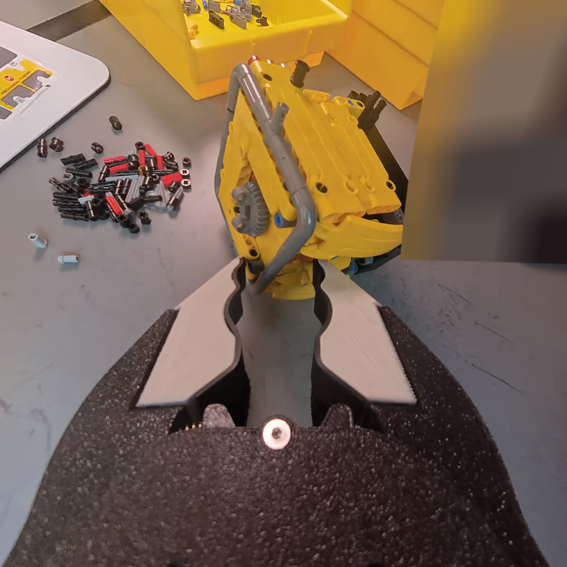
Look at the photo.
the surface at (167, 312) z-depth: 92 millimeters.
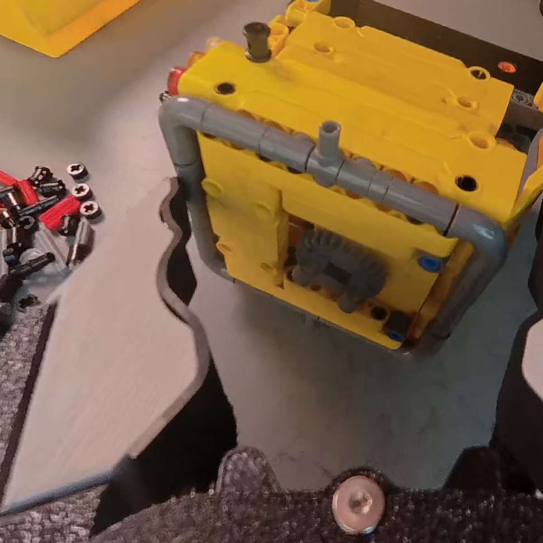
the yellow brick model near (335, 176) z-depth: 102 millimeters.
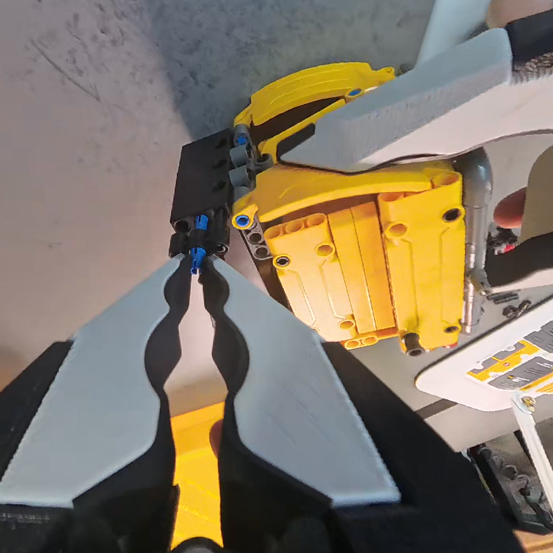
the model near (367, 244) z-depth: 161 millimeters.
